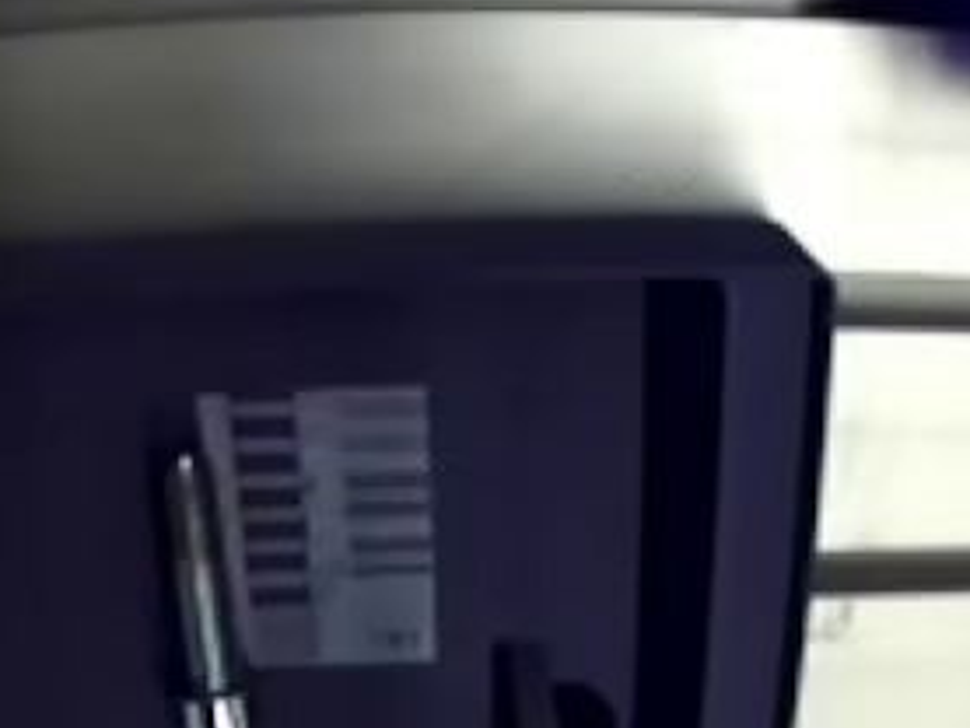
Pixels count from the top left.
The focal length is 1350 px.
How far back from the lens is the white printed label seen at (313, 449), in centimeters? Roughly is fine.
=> Maybe 21 centimeters.
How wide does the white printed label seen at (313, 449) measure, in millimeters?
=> It measures about 34 millimeters.
